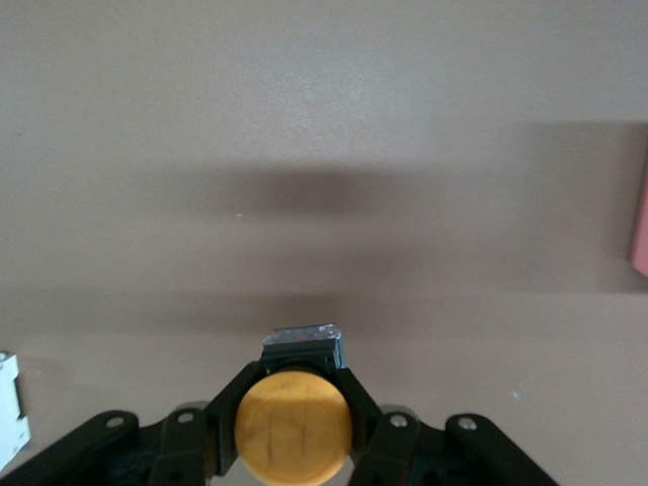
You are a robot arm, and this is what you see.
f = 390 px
Q1. How far is the yellow button at (293, 425) away from pixel (363, 240)? Answer in a sentence.
A1. The actual distance between the yellow button at (293, 425) and pixel (363, 240) is close to 149 mm.

Q2. How far away does pixel (326, 22) sit from the point where this was shot? Answer in a sentence.
A2. The camera is separated from pixel (326, 22) by 227 mm.

Q3. Determine whether the yellow button at (293, 425) is positioned at a distance of less than 60 mm from the camera.
A3. no

Q4. What's the range from the camera to pixel (456, 346)? Answer in a sentence.
A4. The z-distance from the camera to pixel (456, 346) is 275 mm.

Q5. How far does the camera sit from pixel (338, 428)? Answer in a sentence.
A5. Seen from the camera, pixel (338, 428) lies at a depth of 127 mm.

